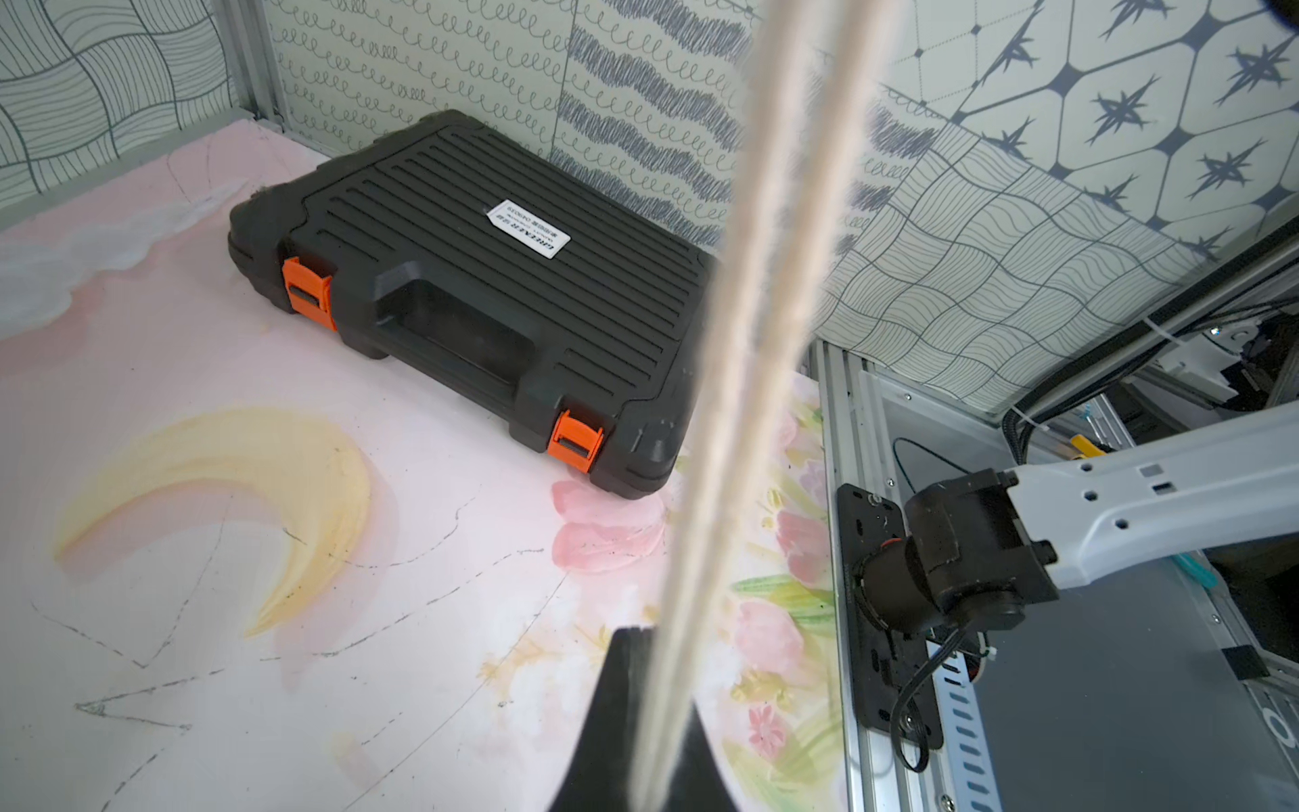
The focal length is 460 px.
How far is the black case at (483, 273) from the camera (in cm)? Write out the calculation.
True size ≈ 34.6 cm
Opposite edges: (307, 174), (691, 390)
Size in the image = √((691 − 307)² + (390 − 174)²) = 441 px
Distance = focal length × true size ÷ size in the image = 460 × 34.6 ÷ 441 = 36.1 cm
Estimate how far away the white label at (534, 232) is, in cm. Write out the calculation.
True size ≈ 7.0 cm
Opposite edges: (494, 208), (560, 248)
Size in the image = √((560 − 494)² + (248 − 208)²) = 77 px
Distance = focal length × true size ÷ size in the image = 460 × 7.0 ÷ 77 = 41.8 cm
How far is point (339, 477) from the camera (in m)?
0.32
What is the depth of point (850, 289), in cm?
56.0
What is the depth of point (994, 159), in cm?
43.5
